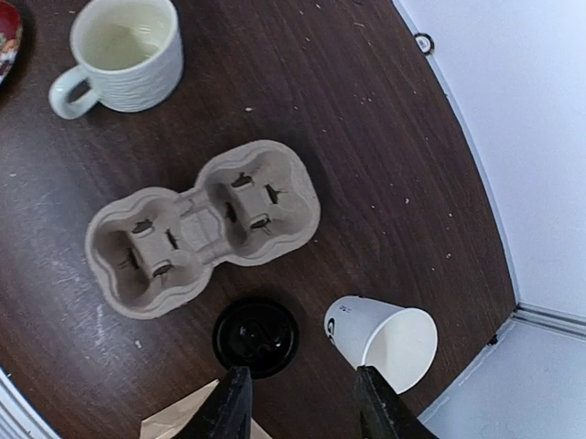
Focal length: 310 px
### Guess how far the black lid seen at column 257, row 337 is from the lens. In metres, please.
0.312 metres

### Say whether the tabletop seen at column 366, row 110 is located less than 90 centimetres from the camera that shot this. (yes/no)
yes

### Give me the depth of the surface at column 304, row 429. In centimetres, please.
34.0 centimetres

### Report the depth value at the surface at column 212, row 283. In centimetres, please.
30.3 centimetres

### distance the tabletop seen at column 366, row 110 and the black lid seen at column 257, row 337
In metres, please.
0.294 metres

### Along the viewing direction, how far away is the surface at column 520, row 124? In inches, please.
14.1 inches

